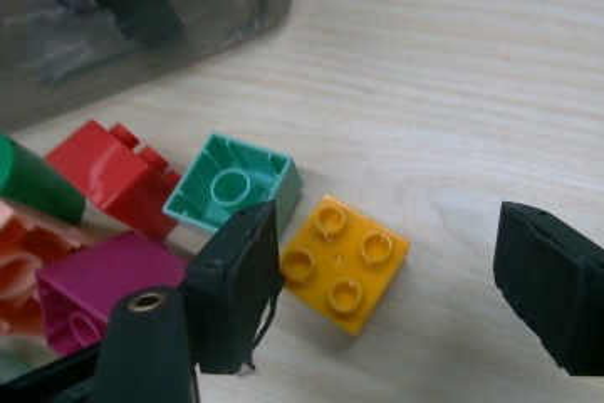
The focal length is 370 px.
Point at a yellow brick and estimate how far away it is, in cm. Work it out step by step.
Pixel: (344, 262)
Endpoints: (294, 235), (385, 291)
Size in the image = √((385 − 294)² + (291 − 235)²) = 107 px
Real size ≈ 3.2 cm
Depth = focal length × real size / size in the image = 370 × 3.2 / 107 = 11.1 cm
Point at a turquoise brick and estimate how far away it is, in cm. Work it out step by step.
Pixel: (235, 183)
Endpoints: (185, 173), (294, 208)
Size in the image = √((294 − 185)² + (208 − 173)²) = 114 px
Real size ≈ 3.8 cm
Depth = focal length × real size / size in the image = 370 × 3.8 / 114 = 12.3 cm
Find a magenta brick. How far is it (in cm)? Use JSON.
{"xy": [96, 281], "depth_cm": 10.1}
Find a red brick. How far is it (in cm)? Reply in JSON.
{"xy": [113, 172], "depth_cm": 11.1}
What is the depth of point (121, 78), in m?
0.155
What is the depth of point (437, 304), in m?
0.119
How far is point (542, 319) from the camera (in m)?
0.075
